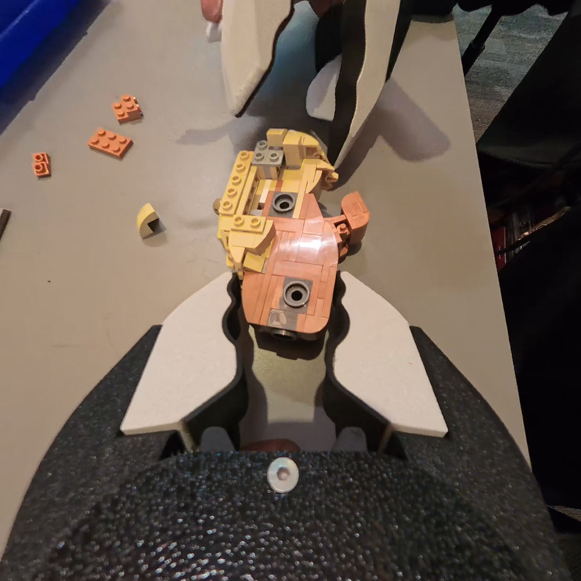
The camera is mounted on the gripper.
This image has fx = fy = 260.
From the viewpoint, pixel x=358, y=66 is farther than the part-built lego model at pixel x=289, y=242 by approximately 2.2 cm.
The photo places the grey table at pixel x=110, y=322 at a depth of 14.5 cm.
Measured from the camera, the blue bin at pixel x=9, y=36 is 17.5 cm away.
